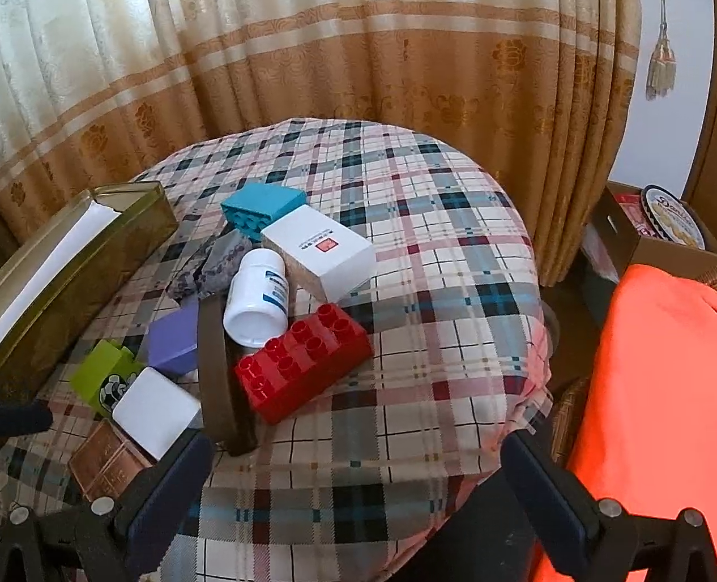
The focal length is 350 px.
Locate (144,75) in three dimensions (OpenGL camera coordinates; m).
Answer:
(-0.453, 0.486, -0.540)

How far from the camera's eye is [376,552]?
0.105 meters

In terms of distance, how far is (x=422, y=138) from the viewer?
360mm

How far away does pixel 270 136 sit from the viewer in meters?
0.438

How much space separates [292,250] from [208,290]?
0.061 m

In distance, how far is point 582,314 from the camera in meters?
0.830

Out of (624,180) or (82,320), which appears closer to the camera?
(82,320)

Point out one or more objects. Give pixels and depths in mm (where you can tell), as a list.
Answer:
- cardboard box (630, 235): 631 mm
- orange cloth (681, 422)
- red brick (304, 363): 156 mm

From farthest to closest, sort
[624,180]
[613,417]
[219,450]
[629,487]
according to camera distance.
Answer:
[624,180] > [613,417] > [629,487] > [219,450]

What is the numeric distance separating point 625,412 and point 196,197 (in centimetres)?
49.5

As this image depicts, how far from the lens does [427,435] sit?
135 mm

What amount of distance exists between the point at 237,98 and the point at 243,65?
7.5cm

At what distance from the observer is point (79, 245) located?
317mm

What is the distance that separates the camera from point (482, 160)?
743mm

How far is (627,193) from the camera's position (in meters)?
0.713

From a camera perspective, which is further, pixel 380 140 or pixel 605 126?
pixel 605 126

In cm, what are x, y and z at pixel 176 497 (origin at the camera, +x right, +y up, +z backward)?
(-5.0, -5.5, -7.3)

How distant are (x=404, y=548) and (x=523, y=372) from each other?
0.326ft
